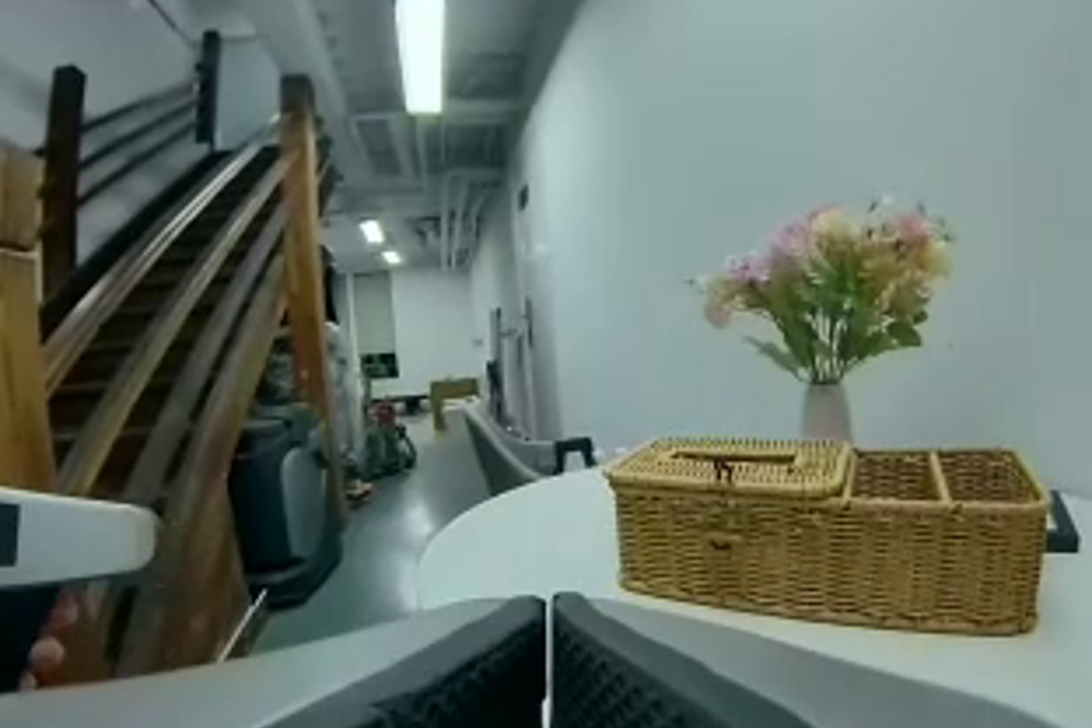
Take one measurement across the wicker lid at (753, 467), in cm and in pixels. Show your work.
Physical size: about 18.2 cm
Edge pixels: (617, 462), (848, 472)
Size in pixels = sqrt((848 - 617)^2 + (472 - 462)^2) = 231 px
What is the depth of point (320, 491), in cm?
216.0
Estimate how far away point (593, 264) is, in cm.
211.0
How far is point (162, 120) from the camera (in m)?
3.479
